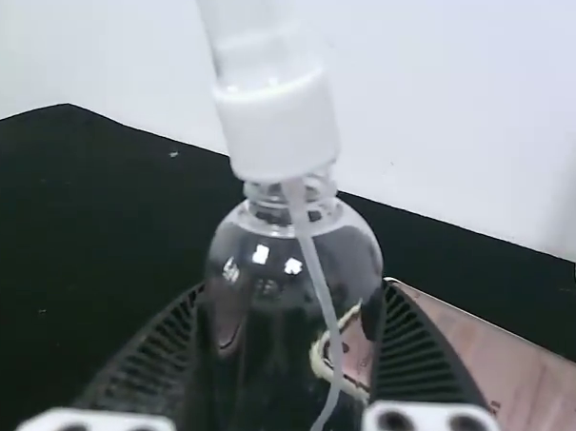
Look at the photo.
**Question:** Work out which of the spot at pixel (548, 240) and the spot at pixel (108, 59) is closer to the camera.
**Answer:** spot at pixel (548, 240)

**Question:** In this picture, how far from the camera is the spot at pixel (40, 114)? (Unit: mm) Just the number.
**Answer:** 412

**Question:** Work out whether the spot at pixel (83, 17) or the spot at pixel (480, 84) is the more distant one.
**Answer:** spot at pixel (83, 17)

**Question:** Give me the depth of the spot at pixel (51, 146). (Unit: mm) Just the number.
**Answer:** 359

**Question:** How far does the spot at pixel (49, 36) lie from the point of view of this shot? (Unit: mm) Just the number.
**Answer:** 475

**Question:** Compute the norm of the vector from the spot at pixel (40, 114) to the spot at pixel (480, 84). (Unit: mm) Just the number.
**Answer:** 385

